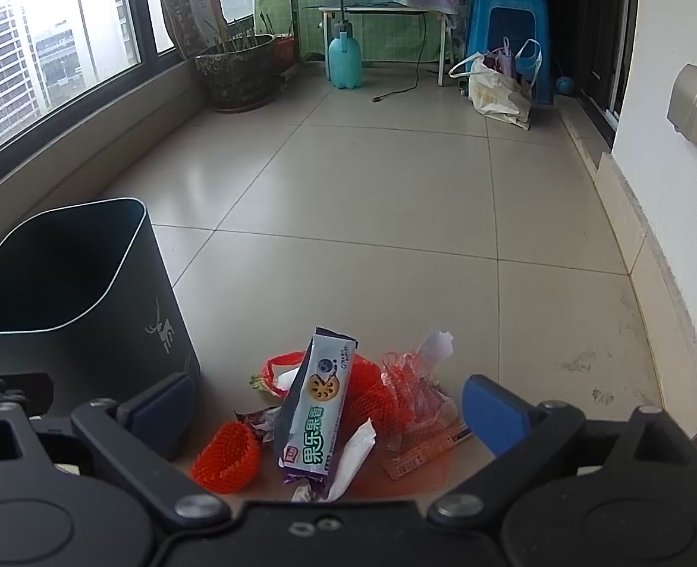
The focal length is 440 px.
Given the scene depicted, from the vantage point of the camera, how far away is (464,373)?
2.006 ft

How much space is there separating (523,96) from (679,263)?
33.97 inches

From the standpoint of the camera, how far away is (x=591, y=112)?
4.058ft

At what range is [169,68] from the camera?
4.389ft

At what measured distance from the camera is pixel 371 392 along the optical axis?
0.549m

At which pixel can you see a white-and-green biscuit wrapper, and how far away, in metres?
(317, 417), 0.478 metres

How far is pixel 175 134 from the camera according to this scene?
1350 mm

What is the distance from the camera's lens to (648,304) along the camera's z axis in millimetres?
633

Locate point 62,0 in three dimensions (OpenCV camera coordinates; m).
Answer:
(-0.801, -0.796, 0.868)

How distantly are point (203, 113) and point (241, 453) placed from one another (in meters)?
1.363

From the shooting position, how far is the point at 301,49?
5.488ft

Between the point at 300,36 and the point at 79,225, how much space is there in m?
1.520

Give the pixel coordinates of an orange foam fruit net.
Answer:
(226, 456)

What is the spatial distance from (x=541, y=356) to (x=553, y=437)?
605 mm

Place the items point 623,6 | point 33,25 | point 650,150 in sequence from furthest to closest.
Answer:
1. point 623,6
2. point 33,25
3. point 650,150

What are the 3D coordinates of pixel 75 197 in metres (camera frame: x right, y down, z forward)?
(-0.729, -0.227, 1.018)

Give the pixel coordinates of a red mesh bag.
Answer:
[400, 405]

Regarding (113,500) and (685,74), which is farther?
(685,74)

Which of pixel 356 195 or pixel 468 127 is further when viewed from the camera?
pixel 468 127

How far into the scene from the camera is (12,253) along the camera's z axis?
439 millimetres

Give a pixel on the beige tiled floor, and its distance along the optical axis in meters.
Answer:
[370,203], 0.955 meters
